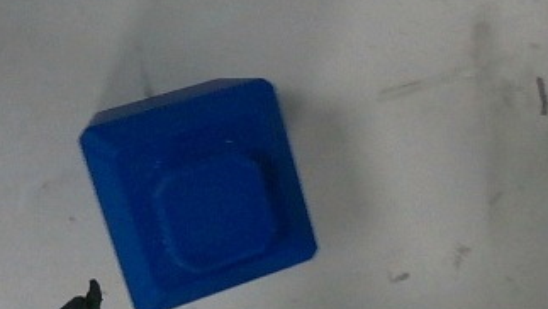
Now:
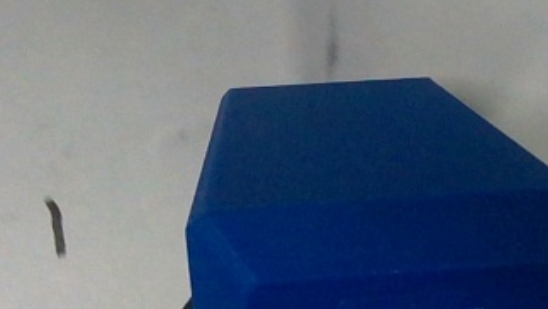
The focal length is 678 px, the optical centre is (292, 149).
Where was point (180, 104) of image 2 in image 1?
[38, 162]
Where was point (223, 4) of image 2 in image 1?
[55, 78]
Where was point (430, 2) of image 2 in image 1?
[215, 45]
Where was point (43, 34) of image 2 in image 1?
out of view
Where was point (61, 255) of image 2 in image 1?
out of view
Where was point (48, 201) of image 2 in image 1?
out of view
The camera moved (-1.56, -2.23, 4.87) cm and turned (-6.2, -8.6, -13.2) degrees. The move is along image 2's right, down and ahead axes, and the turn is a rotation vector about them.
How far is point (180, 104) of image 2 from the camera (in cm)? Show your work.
In image 1: (38, 162)
Lens distortion: small
Without the rotation = (38, 162) rotated by (6.2, 8.6, 13.2) degrees = (158, 45)
Parallax in y = 45 - 104 = -59 px
Pixels from centre = 45 - 149 = -104 px
Depth = (focal length * move down - pixels from centre * move ahead) / parallax = (678 * (-2.23) - (-104) * 4.87) / (-59) = (-1511.94 - (-506.48)) / (-59) = -1005.46 / (-59) = 17.0 cm
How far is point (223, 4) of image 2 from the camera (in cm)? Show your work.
In image 1: (55, 78)
Lens distortion: small
Without the rotation = (55, 78) rotated by (6.2, 8.6, 13.2) degrees = (190, -33)
Parallax in y = -33 - 4 = -37 px
Pixels from centre = -33 - 149 = -182 px
Depth = (focal length * move down - pixels from centre * move ahead) / parallax = (678 * (-2.23) - (-182) * 4.87) / (-37) = (-1511.94 - (-886.34)) / (-37) = -625.6 / (-37) = 16.9 cm
